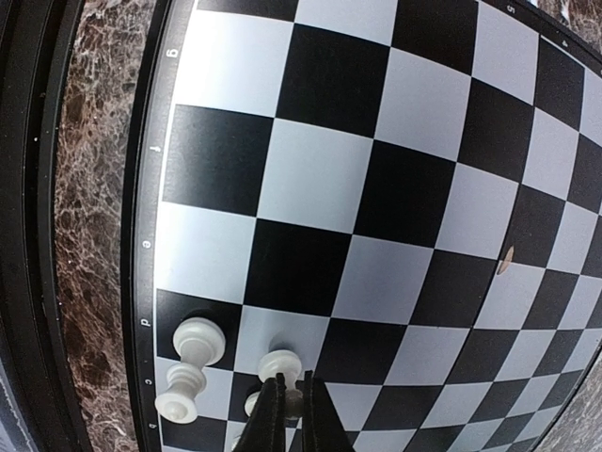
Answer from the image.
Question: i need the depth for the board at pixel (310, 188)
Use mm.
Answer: That's 100mm.

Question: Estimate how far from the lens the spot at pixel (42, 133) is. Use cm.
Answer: Approximately 10.3cm.

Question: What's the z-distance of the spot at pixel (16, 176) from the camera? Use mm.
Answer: It's 107mm away.

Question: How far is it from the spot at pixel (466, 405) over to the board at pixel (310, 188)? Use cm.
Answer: 13.7cm or so.

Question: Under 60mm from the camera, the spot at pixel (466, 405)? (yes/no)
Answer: no

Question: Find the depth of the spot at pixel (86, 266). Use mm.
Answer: Maybe 120mm.

